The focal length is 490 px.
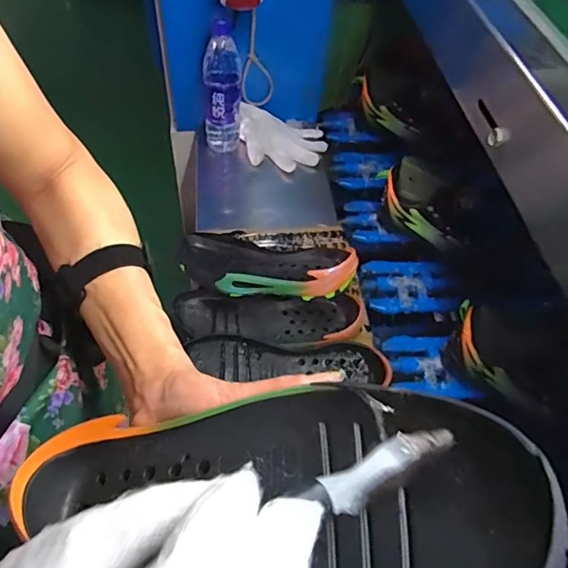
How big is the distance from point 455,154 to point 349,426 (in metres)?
0.784

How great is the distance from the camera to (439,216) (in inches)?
30.81

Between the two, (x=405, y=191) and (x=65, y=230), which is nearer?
(x=65, y=230)

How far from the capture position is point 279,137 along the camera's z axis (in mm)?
908

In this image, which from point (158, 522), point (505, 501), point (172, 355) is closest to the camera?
point (158, 522)

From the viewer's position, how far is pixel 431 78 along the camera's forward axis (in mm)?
886

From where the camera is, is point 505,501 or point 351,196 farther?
point 351,196

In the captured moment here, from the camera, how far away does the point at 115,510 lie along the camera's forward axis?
17.1 cm

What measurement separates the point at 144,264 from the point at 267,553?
9.63 inches

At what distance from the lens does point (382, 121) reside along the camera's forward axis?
98.5 centimetres

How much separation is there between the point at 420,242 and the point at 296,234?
207mm

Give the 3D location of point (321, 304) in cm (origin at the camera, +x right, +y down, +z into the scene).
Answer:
(4.9, 2.8, 68.8)

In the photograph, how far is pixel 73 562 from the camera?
0.159 metres

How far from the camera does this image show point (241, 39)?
32.63 inches

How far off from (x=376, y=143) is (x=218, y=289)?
521mm

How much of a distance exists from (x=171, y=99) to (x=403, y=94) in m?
0.434

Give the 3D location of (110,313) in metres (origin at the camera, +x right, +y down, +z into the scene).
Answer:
(-0.121, 0.021, 0.331)

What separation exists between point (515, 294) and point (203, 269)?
457 mm

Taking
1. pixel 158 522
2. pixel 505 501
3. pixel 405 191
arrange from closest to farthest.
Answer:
pixel 158 522 < pixel 505 501 < pixel 405 191

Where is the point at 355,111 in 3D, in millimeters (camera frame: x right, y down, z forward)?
(139, -350, 1017)

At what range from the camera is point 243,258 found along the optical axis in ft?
2.337

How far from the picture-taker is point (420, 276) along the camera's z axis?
2.644ft

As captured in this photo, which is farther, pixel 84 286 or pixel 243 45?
pixel 243 45
